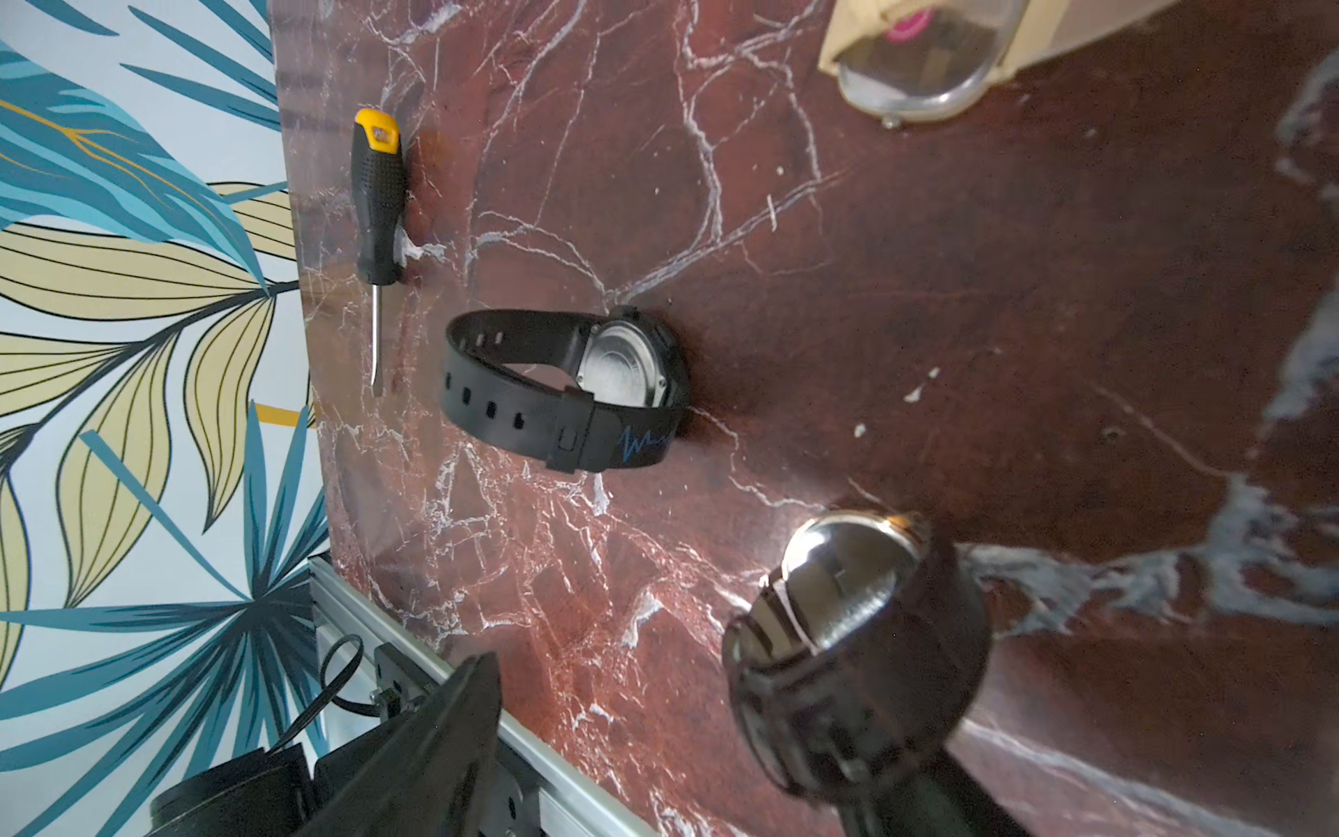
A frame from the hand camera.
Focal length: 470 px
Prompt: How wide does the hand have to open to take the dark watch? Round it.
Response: ~7 cm

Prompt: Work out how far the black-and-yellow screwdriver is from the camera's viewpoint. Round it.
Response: ~25 cm

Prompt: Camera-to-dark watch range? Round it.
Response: ~12 cm

